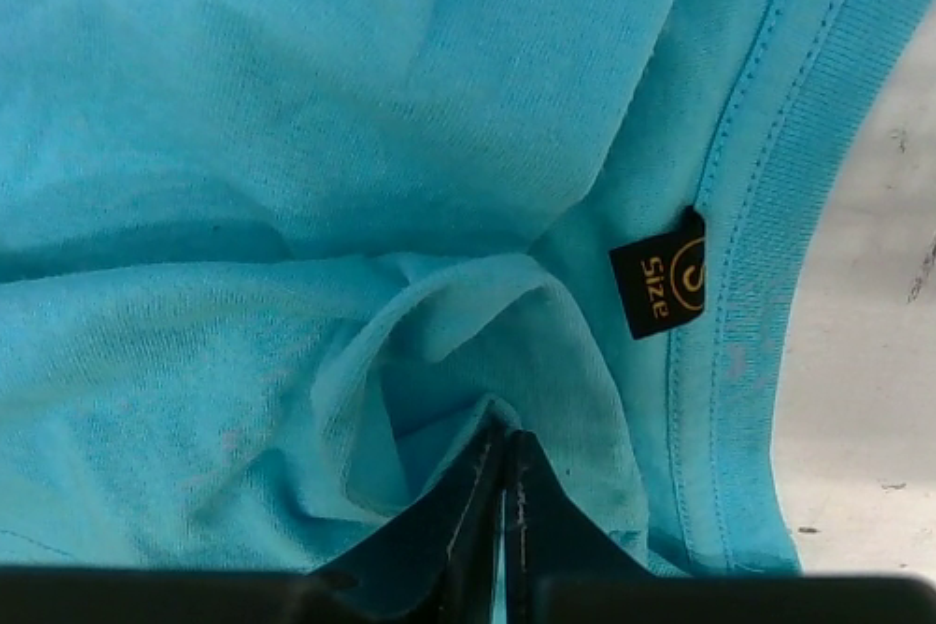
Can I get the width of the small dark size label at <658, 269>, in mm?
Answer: around 14 mm
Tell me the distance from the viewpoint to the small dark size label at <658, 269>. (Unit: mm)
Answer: around 120 mm
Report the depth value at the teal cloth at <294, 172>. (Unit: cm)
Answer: around 11.0 cm
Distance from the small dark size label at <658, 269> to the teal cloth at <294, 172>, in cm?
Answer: around 5.9 cm
